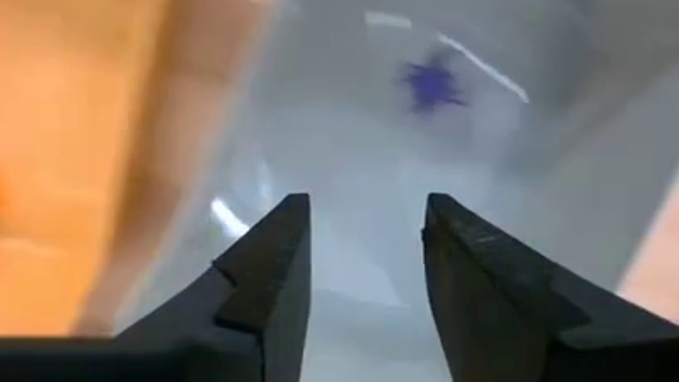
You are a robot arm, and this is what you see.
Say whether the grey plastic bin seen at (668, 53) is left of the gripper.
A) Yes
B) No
B) No
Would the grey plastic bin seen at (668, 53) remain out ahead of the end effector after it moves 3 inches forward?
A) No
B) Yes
B) Yes
